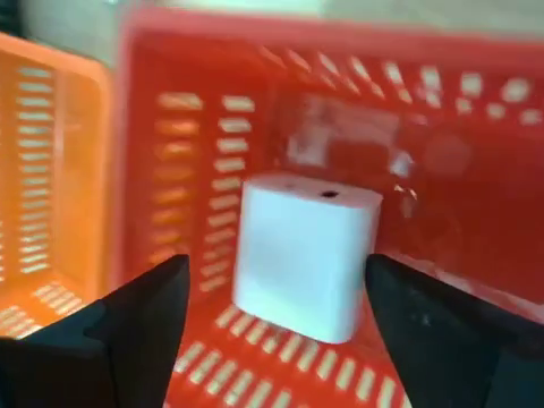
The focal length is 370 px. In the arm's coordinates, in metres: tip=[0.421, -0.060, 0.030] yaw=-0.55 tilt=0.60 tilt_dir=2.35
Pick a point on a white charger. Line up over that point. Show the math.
White charger: at (307, 255)
Where the gripper would land: (281, 272)
Error right in the picture ~ 0.009 m
Error up in the picture ~ 0.008 m
Picture right, in the arm's axes = (cos(yaw), sin(yaw)) = (cos(-0.55), sin(-0.55)) = (0.853, -0.523)
Picture up, in the arm's axes = (-sin(yaw), cos(yaw)) = (0.523, 0.853)
Move = error right * picture right + error up * picture up = 0.009 * (0.853, -0.523) + 0.008 * (0.523, 0.853) = (0.012, 0.002) m
Goal = tip + move = (0.421, -0.060) + (0.012, 0.002) = (0.433, -0.058) m
Distance to move = sqrt(0.012**2 + 0.002**2) = 0.012 m
Lined up before moving (within 0.02 m)? 0.012 < 0.02, so yes
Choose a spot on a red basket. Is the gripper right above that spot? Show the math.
Red basket: at (472, 149)
Where the gripper would land: (281, 272)
Error right in the picture ~ 0.044 m
Error up in the picture ~ 0.036 m
Picture right, in the arm's axes = (cos(yaw), sin(yaw)) = (cos(-0.55), sin(-0.55)) = (0.853, -0.523)
Picture up, in the arm's axes = (-sin(yaw), cos(yaw)) = (0.523, 0.853)
Move = error right * picture right + error up * picture up = 0.044 * (0.853, -0.523) + 0.036 * (0.523, 0.853) = (0.056, 0.008) m
Goal = tip + move = (0.421, -0.060) + (0.056, 0.008) = (0.477, -0.052) m
Distance to move = sqrt(0.056**2 + 0.008**2) = 0.057 m
Lined up (within 0.02 m)? 0.057 >= 0.02, so no
